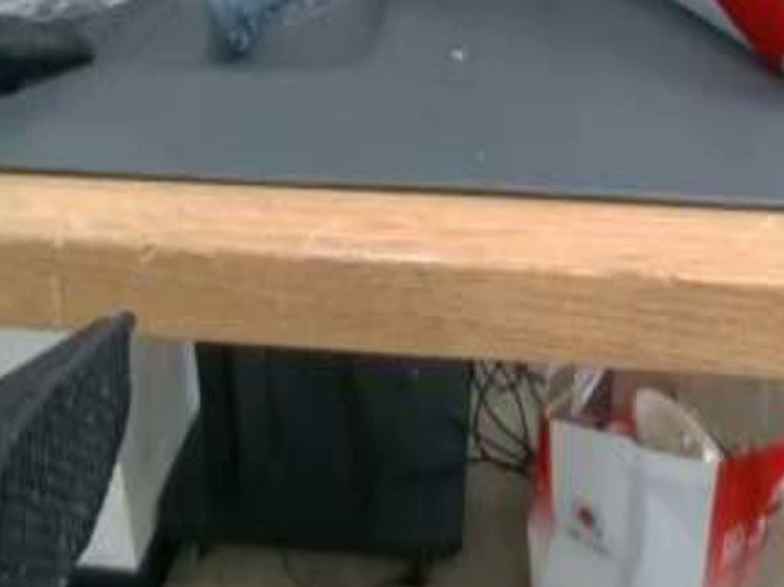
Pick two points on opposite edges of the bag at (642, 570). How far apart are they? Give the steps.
True span ≈ 26.6 cm
Edges: (529, 554), (750, 586)
Span in pixels = √((750 - 529)² + (586 - 554)²) = 223 px
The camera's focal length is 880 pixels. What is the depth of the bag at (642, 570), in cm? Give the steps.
Depth = focal length · true span / span in pixels = 880 · 26.6 / 223 = 105.0 cm
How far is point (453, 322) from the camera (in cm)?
23.4
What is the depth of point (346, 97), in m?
0.31
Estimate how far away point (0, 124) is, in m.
0.29
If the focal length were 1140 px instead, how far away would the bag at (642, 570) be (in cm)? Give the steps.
Depth = focal length · true span / span in pixels = 1140 · 26.6 / 223 = 136.0 cm
